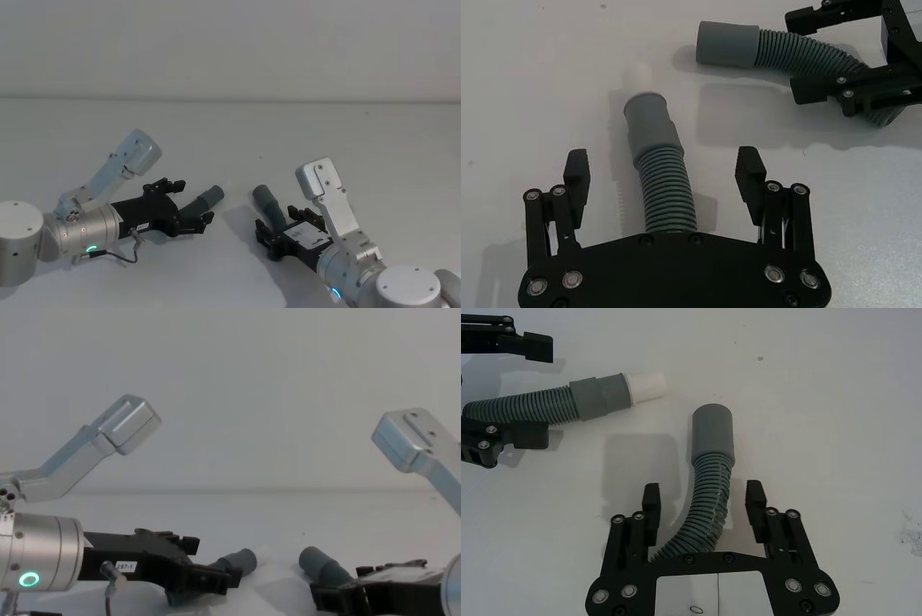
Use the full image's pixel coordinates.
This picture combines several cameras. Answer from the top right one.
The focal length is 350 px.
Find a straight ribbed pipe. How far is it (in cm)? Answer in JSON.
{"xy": [656, 162], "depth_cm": 15.4}
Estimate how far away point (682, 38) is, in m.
0.23
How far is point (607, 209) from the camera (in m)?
0.15
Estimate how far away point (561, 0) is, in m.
0.24
